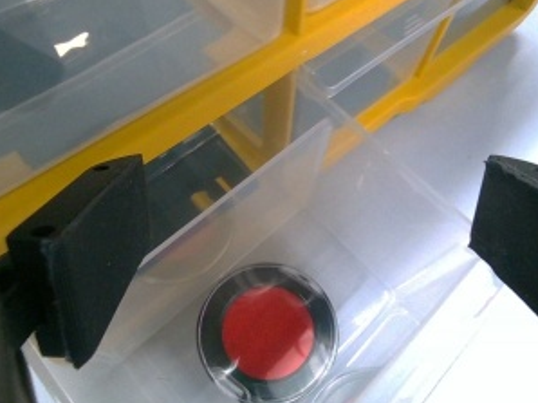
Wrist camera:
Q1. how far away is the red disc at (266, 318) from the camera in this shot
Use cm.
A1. Estimated at 17.5 cm.

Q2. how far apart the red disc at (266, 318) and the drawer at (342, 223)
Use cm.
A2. Around 7.4 cm.

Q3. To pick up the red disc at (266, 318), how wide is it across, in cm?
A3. 4.0 cm

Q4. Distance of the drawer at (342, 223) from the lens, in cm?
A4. Maybe 22.1 cm.

